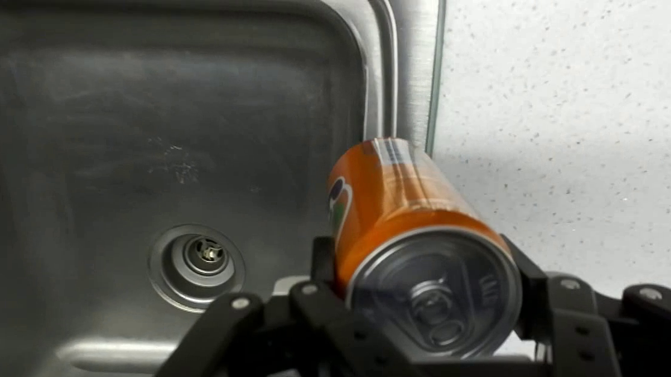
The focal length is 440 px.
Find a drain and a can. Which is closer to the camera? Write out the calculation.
Drain: pixel (195, 258), depth ≈ 54.7 cm
Can: pixel (428, 279), depth ≈ 13.8 cm
Comparison: 13.8 < 54.7
Closer to the camera: can
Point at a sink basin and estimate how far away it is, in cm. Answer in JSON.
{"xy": [152, 122], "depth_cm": 44.6}
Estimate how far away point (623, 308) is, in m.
0.119
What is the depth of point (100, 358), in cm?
54.9
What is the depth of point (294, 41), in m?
0.406
